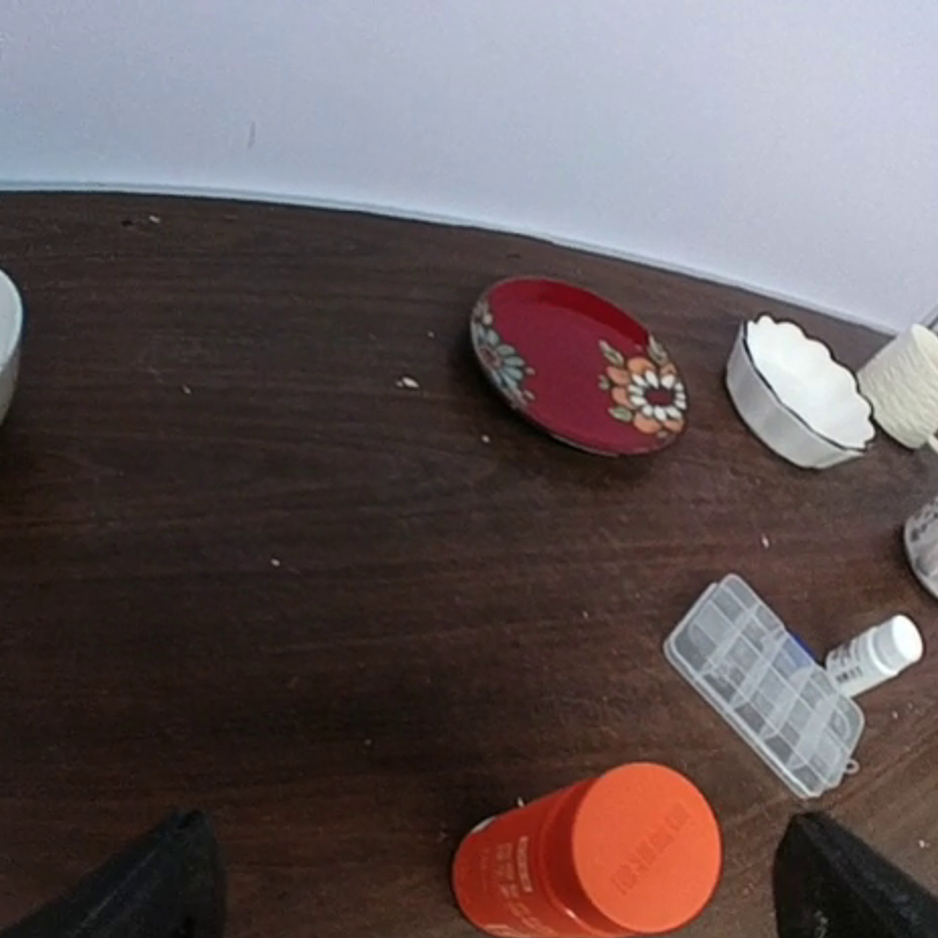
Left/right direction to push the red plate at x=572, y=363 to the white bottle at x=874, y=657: right.
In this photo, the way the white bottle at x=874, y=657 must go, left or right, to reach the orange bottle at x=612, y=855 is left.
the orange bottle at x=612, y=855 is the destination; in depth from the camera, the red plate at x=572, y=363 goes closer
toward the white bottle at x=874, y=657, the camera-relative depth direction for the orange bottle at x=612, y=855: farther
